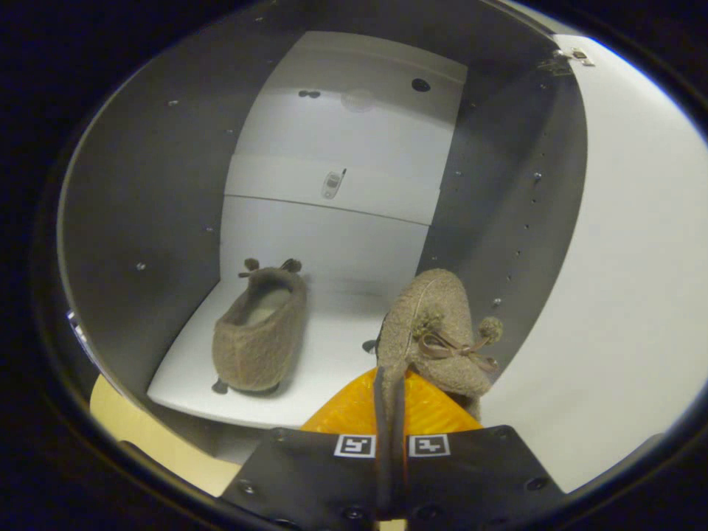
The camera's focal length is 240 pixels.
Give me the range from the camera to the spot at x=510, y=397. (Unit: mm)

158 mm

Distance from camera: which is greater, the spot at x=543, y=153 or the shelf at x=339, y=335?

the shelf at x=339, y=335

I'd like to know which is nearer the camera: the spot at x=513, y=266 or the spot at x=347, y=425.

the spot at x=347, y=425

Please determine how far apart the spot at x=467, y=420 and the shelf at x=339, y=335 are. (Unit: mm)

227 mm

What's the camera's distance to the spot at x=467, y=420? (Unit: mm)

73 mm

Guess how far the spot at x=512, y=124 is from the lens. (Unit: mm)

204 mm

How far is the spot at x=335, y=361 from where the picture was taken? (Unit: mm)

237 mm

